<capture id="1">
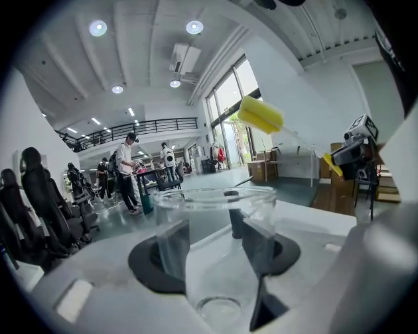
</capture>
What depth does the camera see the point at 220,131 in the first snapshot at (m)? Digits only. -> 4.72
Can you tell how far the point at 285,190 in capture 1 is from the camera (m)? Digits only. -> 1.48
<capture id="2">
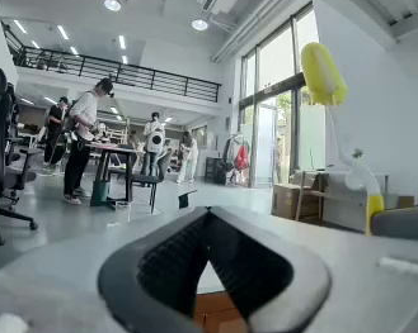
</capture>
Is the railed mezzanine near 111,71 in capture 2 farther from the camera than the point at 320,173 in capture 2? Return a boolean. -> True
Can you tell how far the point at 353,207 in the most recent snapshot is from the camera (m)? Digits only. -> 2.28
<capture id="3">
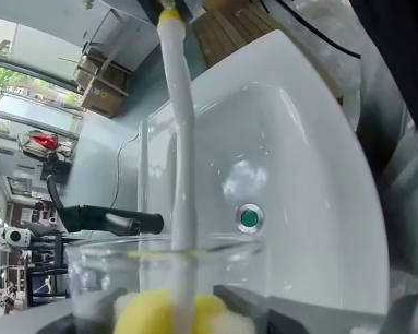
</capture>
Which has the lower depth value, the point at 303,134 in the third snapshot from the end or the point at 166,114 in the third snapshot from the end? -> point at 303,134 in the third snapshot from the end
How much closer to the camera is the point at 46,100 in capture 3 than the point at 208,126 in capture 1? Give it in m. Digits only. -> 2.48
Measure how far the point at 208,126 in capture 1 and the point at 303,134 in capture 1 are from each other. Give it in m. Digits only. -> 4.41
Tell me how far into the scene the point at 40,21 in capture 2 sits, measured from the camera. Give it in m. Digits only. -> 4.11
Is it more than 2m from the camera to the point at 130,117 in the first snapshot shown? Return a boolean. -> True
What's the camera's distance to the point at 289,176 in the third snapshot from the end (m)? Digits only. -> 2.04
